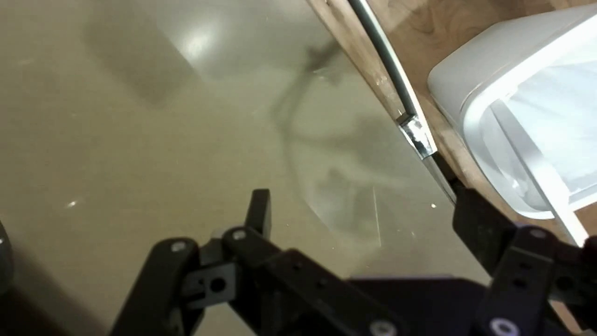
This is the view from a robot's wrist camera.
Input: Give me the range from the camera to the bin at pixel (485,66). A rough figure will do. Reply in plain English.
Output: That's 752 millimeters.
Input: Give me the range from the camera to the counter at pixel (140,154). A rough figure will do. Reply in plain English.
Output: That's 369 millimeters.
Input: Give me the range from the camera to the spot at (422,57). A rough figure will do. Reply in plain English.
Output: That's 1170 millimeters.
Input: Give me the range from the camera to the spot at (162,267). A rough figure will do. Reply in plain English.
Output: That's 97 millimeters.
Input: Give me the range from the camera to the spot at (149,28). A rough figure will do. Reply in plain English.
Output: That's 320 millimeters.
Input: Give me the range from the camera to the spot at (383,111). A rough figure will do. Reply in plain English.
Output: That's 315 millimeters.
